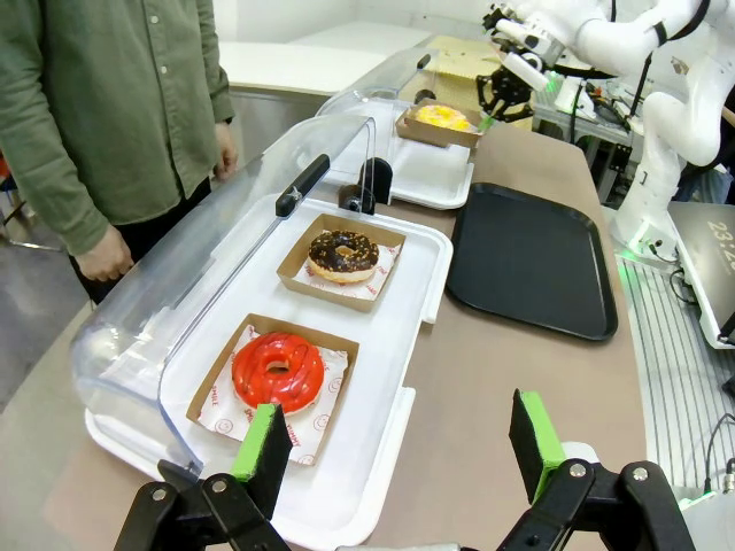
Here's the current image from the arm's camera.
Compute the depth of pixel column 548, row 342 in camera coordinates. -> The camera is separated from pixel column 548, row 342 by 54.4 cm.
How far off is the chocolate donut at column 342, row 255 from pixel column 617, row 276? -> The distance from pixel column 617, row 276 to the chocolate donut at column 342, row 255 is 50.6 cm.
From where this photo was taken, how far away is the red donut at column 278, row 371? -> In this image, the depth of the red donut at column 278, row 371 is roughly 43.3 cm.
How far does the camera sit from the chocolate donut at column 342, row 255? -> The photo places the chocolate donut at column 342, row 255 at a depth of 56.6 cm.
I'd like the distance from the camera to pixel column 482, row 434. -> The camera is separated from pixel column 482, row 434 by 42.2 cm.
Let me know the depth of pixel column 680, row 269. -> Pixel column 680, row 269 is at a depth of 79.9 cm.
